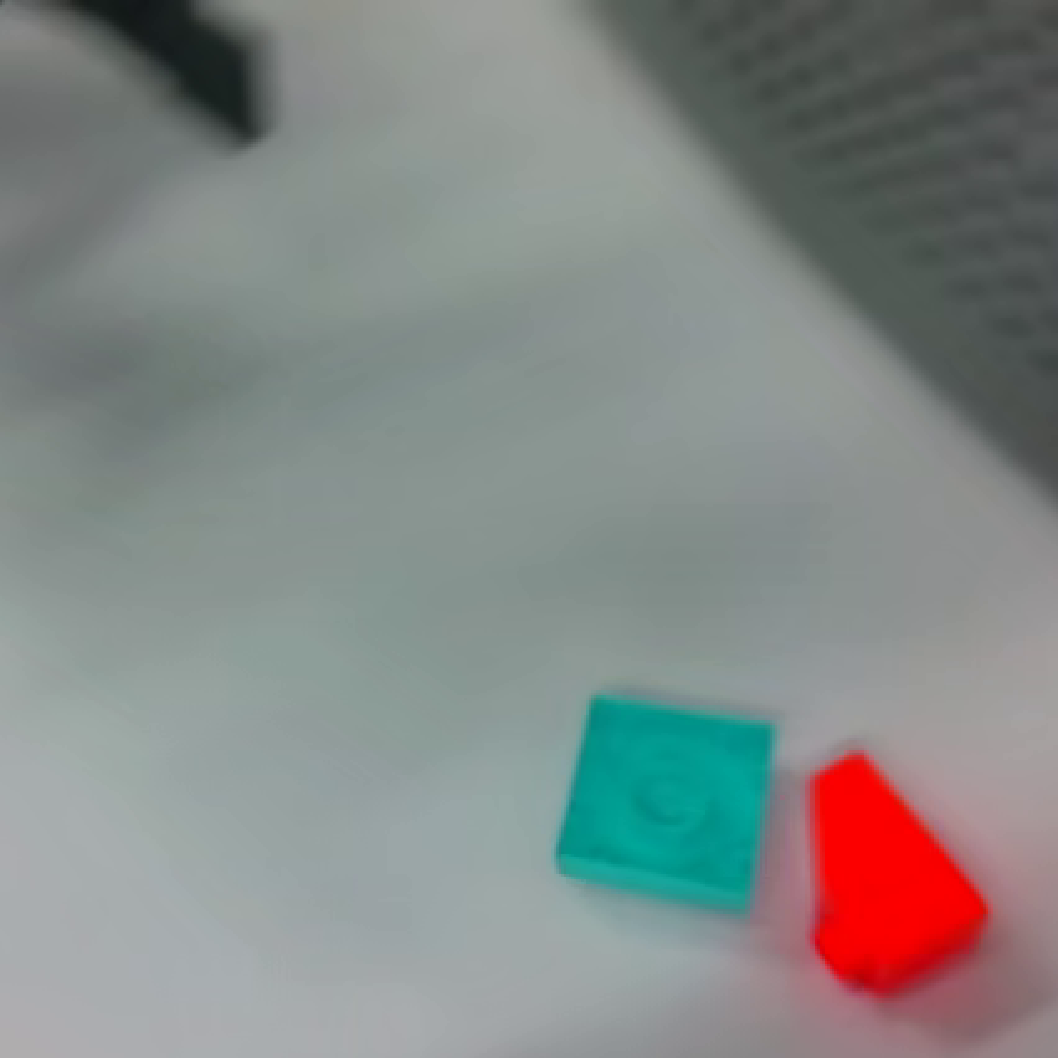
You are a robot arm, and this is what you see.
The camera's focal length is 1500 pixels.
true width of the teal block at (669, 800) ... 32 millimeters
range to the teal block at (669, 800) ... 261 millimeters
